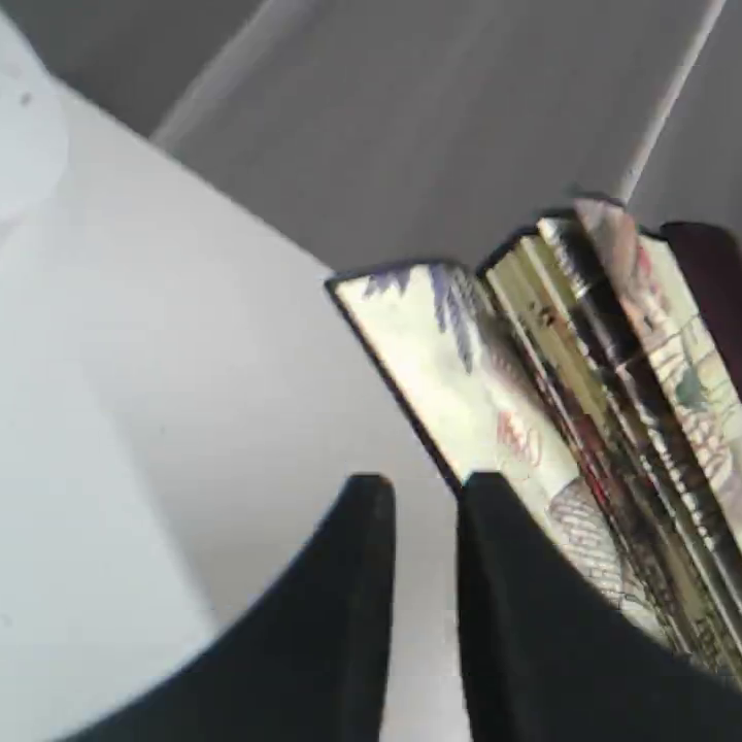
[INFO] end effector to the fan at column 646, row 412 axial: 14 centimetres
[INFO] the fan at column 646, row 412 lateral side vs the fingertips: right
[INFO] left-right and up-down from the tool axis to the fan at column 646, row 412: right by 7 centimetres / down by 5 centimetres
